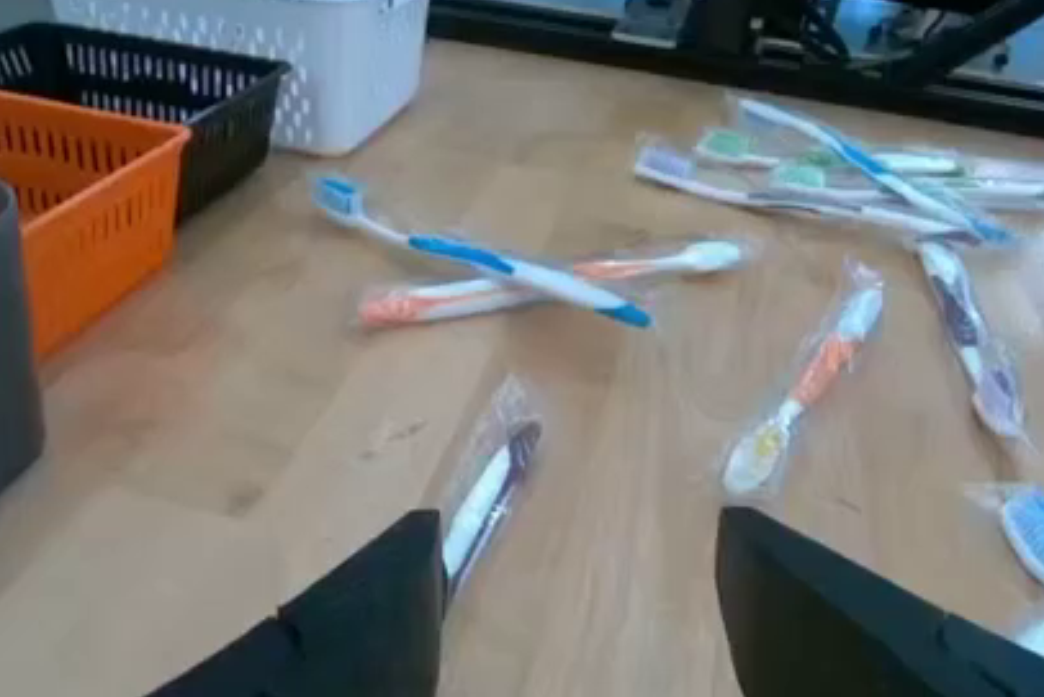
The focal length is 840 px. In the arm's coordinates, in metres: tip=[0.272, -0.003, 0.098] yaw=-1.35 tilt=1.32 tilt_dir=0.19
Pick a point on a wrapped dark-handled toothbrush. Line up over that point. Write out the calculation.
Wrapped dark-handled toothbrush: pixel (487, 487)
Where the gripper would land: below the image
Error right in the image ≈ -0.002 m
Error up in the image ≈ 0.121 m
Image right, in the arm's axes = (cos(yaw), sin(yaw)) = (cos(-1.35), sin(-1.35)) = (0.219, -0.976)
Image up, in the arm's axes = (-sin(yaw), cos(yaw)) = (0.976, 0.219)
Move = error right × image right + error up × image up = -0.002 × (0.219, -0.976) + 0.121 × (0.976, 0.219) = (0.118, 0.028) m
Target = tip + move = (0.272, -0.003) + (0.118, 0.028) = (0.390, 0.025) m
Length of the move = √(0.118² + 0.028²) = 0.121 m
Lined up already (within 0.02 m)? 0.121 ≥ 0.02, so no
